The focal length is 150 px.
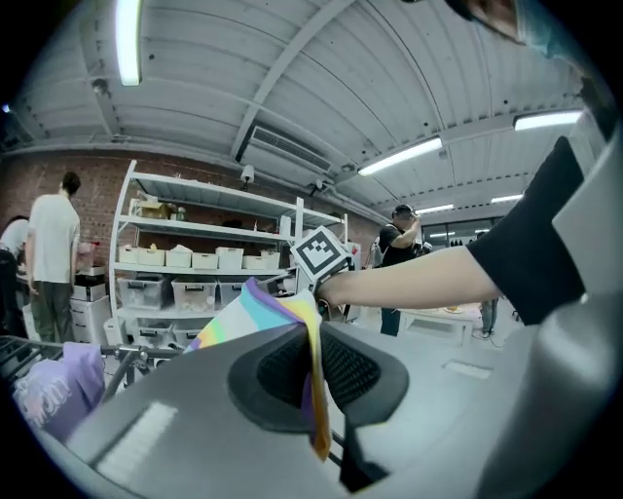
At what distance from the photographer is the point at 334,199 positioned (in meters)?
3.02

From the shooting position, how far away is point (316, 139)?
1836 mm

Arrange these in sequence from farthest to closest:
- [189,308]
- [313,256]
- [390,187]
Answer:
[390,187] → [189,308] → [313,256]

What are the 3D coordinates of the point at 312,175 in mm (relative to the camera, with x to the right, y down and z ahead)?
(42, -1230, 2316)

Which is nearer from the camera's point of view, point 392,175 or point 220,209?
point 220,209

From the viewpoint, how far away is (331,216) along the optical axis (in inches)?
90.79

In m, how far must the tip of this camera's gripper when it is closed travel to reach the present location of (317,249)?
0.12

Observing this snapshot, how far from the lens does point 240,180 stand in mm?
2045

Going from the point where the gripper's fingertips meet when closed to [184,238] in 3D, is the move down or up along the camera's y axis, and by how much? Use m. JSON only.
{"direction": "up", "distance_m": 0.189}

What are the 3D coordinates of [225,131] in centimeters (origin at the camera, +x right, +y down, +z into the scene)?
(-119.2, -165.3, 155.2)

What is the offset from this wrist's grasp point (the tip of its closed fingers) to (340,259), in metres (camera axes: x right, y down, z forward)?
(0.036, -0.037, 0.103)

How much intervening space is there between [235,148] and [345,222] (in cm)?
207.7

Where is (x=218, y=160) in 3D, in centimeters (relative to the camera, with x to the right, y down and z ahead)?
(-132.9, -128.4, 172.8)

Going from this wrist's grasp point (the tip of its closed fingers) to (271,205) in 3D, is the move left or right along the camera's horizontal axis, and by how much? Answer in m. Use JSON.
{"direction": "left", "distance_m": 0.497}

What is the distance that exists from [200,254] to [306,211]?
1.39 meters

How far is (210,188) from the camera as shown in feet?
4.13

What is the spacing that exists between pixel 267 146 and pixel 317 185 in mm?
972

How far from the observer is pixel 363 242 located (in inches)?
155.73

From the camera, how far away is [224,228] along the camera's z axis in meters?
1.33

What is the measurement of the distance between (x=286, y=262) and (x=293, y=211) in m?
0.84

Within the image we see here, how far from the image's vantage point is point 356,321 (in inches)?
100.94

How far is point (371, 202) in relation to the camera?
3950mm

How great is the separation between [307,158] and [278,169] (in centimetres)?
49.5

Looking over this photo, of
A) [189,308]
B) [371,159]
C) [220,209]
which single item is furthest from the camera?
[371,159]

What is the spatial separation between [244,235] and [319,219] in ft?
4.12

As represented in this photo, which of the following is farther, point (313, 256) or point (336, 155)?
point (336, 155)

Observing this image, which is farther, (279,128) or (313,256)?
(279,128)
